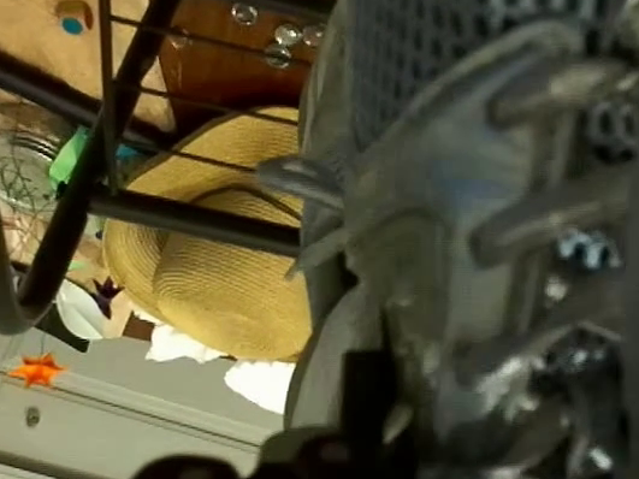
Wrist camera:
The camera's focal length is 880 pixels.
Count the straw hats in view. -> One straw hat
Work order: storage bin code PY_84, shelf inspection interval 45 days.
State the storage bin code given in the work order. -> The storage bin code is PY_84.
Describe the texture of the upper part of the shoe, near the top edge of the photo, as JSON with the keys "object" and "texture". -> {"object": "shoe", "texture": "mesh with small holes"}
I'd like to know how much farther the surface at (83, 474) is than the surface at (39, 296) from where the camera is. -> Just about 150.3cm.
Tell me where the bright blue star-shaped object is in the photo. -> The star-shaped object is orange rather than bright blue, and it is at the lower left of the photo.
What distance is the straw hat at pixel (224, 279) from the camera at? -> It's about 79.1cm away.
